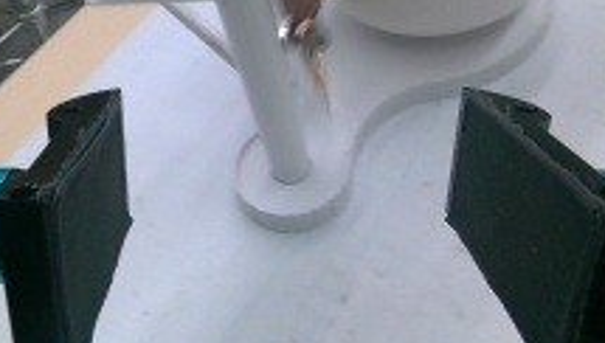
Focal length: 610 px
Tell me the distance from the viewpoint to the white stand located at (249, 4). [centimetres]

Around 20.2 cm

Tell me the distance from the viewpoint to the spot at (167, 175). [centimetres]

Around 32.3 cm

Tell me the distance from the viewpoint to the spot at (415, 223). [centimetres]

Around 29.1 cm

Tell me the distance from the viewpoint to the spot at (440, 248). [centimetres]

Around 28.3 cm

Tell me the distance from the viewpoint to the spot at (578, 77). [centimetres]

Around 32.7 cm

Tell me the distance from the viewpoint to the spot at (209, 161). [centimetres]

Around 32.5 cm

